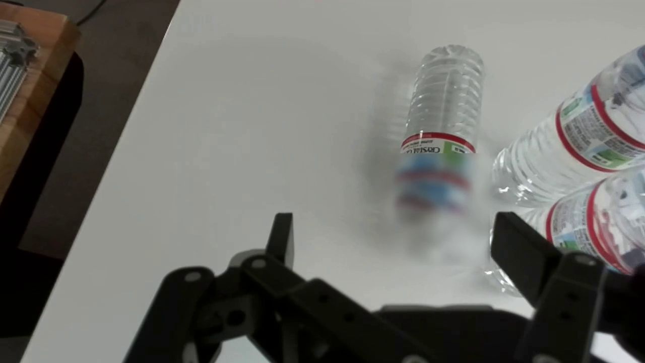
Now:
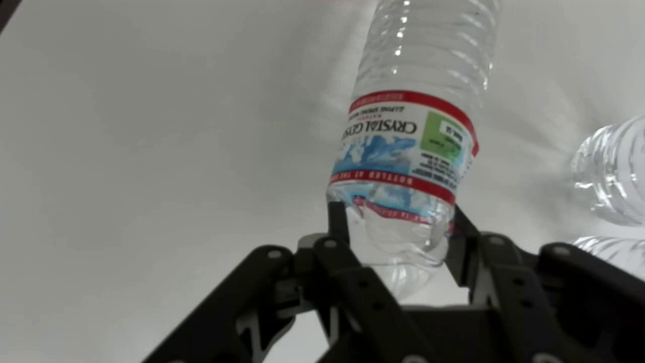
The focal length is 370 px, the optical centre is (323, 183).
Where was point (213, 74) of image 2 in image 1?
[244, 181]
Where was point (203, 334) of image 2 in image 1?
on the gripper
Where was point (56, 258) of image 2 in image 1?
hidden
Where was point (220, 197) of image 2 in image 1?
hidden
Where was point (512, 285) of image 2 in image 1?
on the gripper
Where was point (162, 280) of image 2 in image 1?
hidden
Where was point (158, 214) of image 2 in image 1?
hidden
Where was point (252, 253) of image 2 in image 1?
on the gripper
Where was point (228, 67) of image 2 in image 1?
[253, 174]
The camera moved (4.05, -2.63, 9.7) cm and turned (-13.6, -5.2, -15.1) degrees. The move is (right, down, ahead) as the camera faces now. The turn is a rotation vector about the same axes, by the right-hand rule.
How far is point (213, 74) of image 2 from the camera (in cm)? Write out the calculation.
In image 1: (244, 181)
Lens distortion: small
Corrected for the turn = (244, 181) rotated by (13.6, 5.2, 15.1) degrees = (291, 76)
Parallax in x = 291 - 213 = 78 px
Pixels from centre = 291 - 323 = -32 px
Depth = (focal length * move right - pixels from centre * move ahead) / parallax = (370 * 4.05 - (-32) * 9.7) / 78 = (1498.5 - (-310.4)) / 78 = 1808.9 / 78 = 23.2 cm
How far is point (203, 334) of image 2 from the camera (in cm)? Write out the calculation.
In image 1: it moves with the camera, so can't triangulate
Depth ~ 8.6 cm
